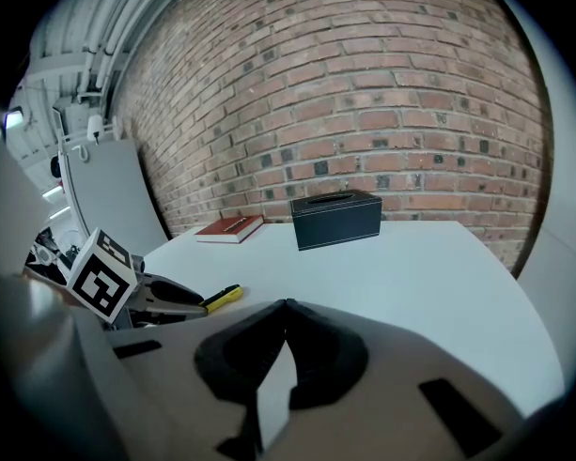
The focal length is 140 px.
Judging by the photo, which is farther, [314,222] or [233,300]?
[314,222]

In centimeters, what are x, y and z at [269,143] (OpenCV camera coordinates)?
(-6.1, -28.1, 41.0)

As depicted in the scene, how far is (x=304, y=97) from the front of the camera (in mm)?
308

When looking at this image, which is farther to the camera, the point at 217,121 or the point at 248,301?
the point at 217,121

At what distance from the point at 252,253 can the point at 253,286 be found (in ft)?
0.405

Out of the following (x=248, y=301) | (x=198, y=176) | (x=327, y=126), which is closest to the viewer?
(x=248, y=301)

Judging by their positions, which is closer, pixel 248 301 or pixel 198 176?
pixel 248 301

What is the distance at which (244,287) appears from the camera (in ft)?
0.838

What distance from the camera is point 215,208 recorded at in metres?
0.633

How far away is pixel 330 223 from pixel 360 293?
0.152 m

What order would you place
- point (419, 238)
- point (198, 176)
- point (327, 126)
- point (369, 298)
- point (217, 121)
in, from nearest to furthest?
point (369, 298) → point (419, 238) → point (327, 126) → point (217, 121) → point (198, 176)

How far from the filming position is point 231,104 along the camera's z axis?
37.9 cm

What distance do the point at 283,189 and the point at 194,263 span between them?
367 mm

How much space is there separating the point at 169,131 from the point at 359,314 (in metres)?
1.018

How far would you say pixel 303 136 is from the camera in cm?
36.6

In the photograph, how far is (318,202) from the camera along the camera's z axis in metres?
0.339

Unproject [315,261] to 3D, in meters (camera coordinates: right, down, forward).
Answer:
(0.056, 0.064, 0.283)

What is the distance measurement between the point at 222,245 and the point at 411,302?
49.4 cm

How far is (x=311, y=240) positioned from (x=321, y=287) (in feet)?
0.387

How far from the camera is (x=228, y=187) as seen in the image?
1.797ft

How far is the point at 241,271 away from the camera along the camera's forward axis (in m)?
0.301

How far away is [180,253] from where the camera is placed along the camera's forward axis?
0.465 metres

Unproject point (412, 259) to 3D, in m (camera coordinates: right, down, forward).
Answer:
(0.232, 0.055, 0.211)
